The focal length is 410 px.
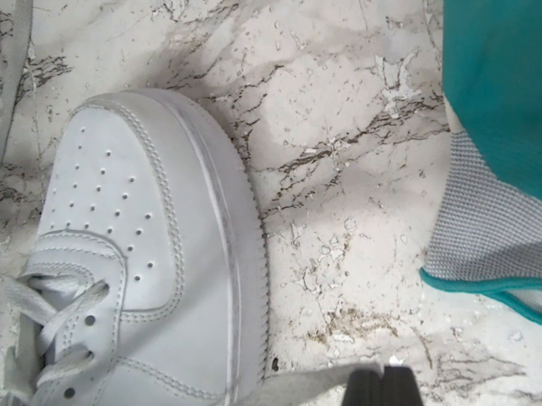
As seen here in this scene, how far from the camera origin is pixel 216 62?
237 millimetres

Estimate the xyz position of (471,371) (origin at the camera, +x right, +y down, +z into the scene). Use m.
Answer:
(0.093, 0.073, 0.179)

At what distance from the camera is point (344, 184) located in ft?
0.669

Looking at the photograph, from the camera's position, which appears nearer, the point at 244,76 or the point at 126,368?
the point at 126,368

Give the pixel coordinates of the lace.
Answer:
(263, 402)

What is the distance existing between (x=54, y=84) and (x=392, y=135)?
22.8 cm

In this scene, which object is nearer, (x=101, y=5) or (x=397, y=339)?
(x=397, y=339)

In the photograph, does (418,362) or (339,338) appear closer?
(418,362)

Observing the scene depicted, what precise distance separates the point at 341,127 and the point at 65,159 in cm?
12.8

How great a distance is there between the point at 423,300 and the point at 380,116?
85 millimetres

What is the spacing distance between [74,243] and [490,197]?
7.01 inches

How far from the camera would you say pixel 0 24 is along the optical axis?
0.323 m

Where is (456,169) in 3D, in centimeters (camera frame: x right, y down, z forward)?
(8.0, -1.3, 16.4)

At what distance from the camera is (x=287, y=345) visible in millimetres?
230

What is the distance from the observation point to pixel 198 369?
0.204m

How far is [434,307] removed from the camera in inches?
7.28

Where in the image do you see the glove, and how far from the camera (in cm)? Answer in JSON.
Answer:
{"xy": [522, 54], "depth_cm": 12.6}

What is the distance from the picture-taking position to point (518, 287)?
149 millimetres

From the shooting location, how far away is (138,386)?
198mm
